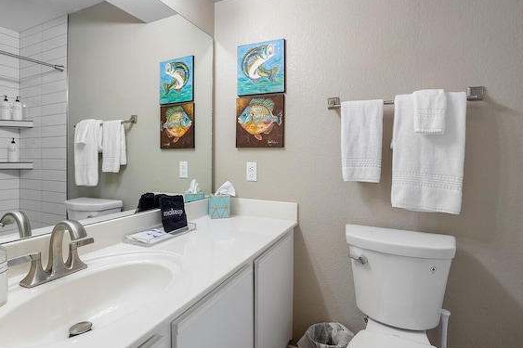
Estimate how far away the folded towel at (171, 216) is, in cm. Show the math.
Edges: (164, 194), (171, 233)
Actual size ≈ 18.4 cm
Apparent size = √((171 − 164)² + (233 − 194)²) = 40 px
Focal length ≈ 280 px
Depth = focal length × actual size ÷ apparent size = 280 × 18.4 ÷ 40 = 128.8 cm
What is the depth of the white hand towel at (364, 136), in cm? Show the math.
Edges: (361, 100), (361, 182)
Actual size ≈ 39.1 cm
Apparent size = 182 − 100 = 82 px
Depth = focal length × actual size ÷ apparent size = 280 × 39.1 ÷ 82 = 133.5 cm
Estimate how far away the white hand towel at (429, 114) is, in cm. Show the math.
Edges: (430, 89), (430, 134)
Actual size ≈ 19.2 cm
Apparent size = 134 − 89 = 45 px
Depth = focal length × actual size ÷ apparent size = 280 × 19.2 ÷ 45 = 119.5 cm
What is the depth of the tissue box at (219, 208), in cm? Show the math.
Edges: (219, 195), (219, 218)
Actual size ≈ 13.6 cm
Apparent size = 218 − 195 = 23 px
Depth = focal length × actual size ÷ apparent size = 280 × 13.6 ÷ 23 = 165.6 cm
